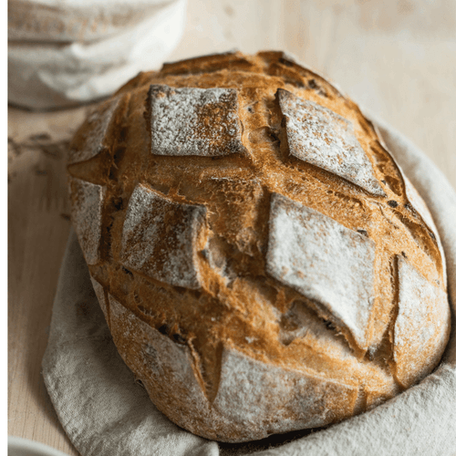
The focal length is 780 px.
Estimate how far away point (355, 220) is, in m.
0.43
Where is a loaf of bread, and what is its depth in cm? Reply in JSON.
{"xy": [254, 246], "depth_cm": 41.0}
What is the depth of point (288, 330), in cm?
41.0
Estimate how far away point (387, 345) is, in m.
0.42
